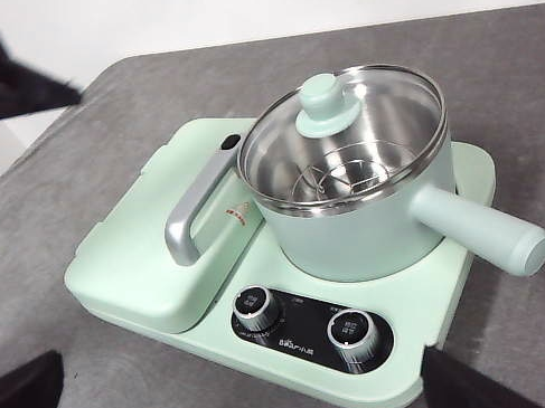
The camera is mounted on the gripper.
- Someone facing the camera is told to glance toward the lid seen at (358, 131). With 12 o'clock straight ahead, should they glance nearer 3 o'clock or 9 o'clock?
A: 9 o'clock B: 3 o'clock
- A
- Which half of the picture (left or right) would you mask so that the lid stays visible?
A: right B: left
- B
